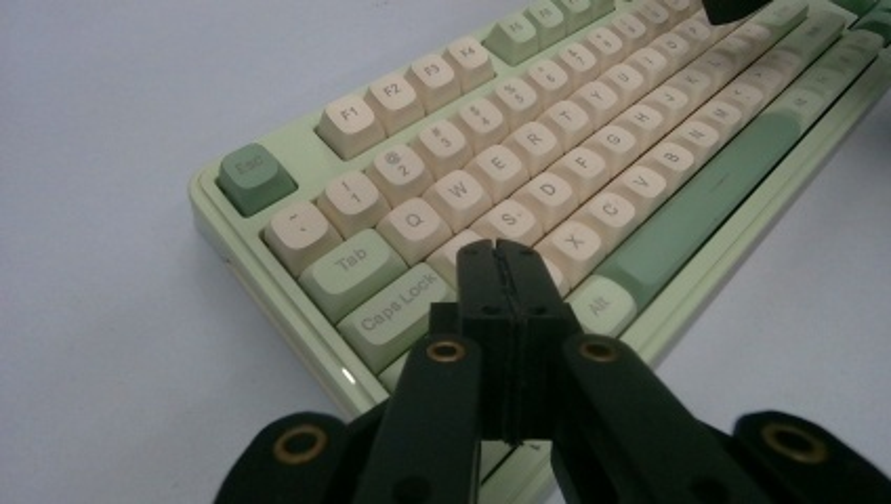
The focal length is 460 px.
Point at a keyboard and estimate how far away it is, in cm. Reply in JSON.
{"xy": [610, 131], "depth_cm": 17.0}
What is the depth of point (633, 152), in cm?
16.7
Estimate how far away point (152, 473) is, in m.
0.13
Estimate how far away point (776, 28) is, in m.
0.22
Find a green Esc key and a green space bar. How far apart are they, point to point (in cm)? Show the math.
Green Esc key: at (255, 183), depth ≈ 13.9 cm
Green space bar: at (639, 267), depth ≈ 14.0 cm
Offset across the image ≈ 12.0 cm
Depth offset = 14.0 - 13.9 = 0.1 cm
Straight-line distance = √(offset across the image² + depth offset²) = √(12.0² + 0.1²) = 12.0 cm
